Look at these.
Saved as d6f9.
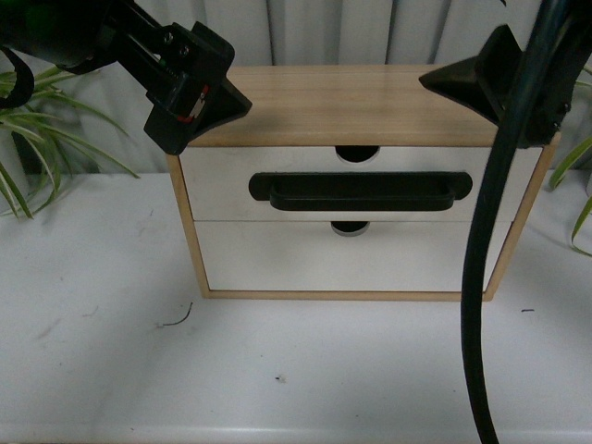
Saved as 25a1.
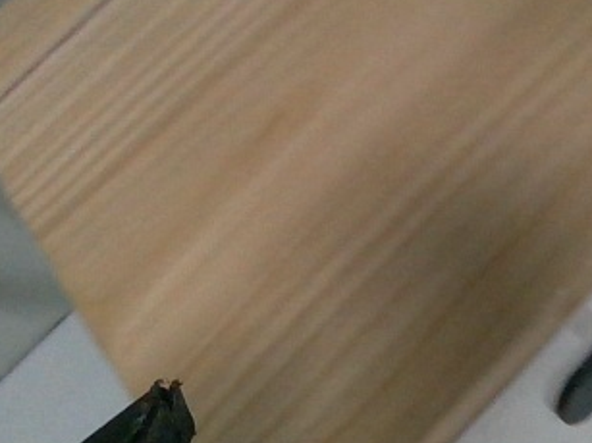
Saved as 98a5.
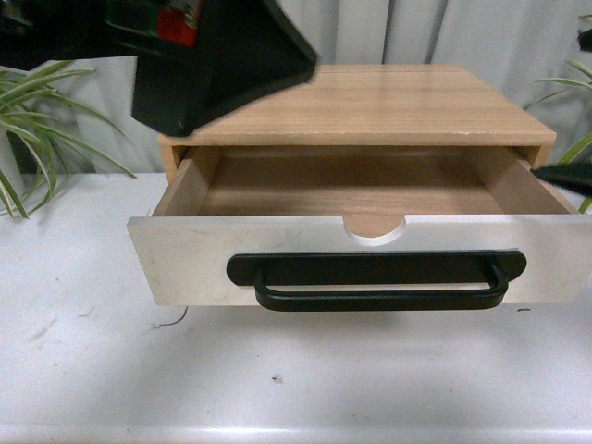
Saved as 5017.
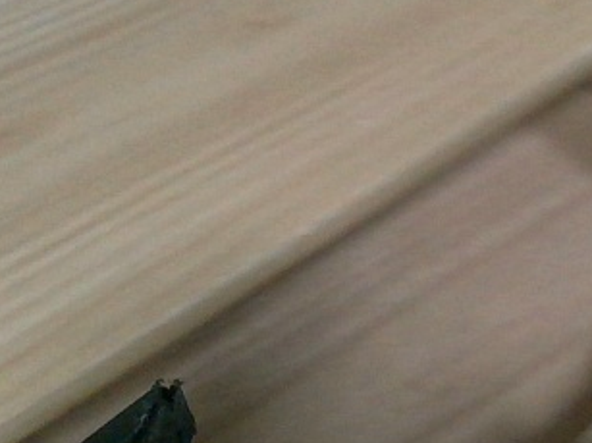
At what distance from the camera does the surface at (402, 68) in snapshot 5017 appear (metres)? About 0.280 m.
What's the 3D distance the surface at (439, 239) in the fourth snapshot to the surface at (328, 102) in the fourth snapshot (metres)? About 0.098 m.
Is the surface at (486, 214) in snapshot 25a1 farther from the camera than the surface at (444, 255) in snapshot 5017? Nope.
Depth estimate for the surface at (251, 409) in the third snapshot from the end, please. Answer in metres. About 0.187 m.
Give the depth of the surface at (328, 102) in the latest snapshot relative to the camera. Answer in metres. About 0.272 m.
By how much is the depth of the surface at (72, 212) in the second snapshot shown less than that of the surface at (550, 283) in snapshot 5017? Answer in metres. 0.064 m.
